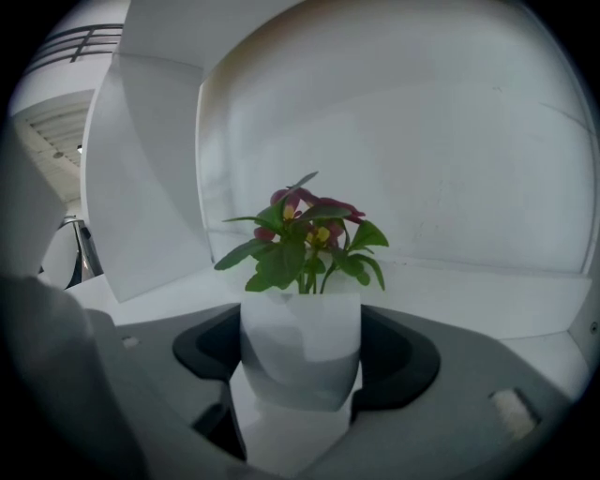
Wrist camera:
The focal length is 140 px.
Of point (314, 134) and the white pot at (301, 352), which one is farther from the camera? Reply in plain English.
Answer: Point (314, 134), it's more distant.
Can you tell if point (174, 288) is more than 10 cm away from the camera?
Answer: Yes.
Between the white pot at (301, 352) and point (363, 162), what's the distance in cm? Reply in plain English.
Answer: Best guess: 18.8 cm.
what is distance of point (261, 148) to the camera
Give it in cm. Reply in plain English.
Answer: Its depth is about 23.4 cm.
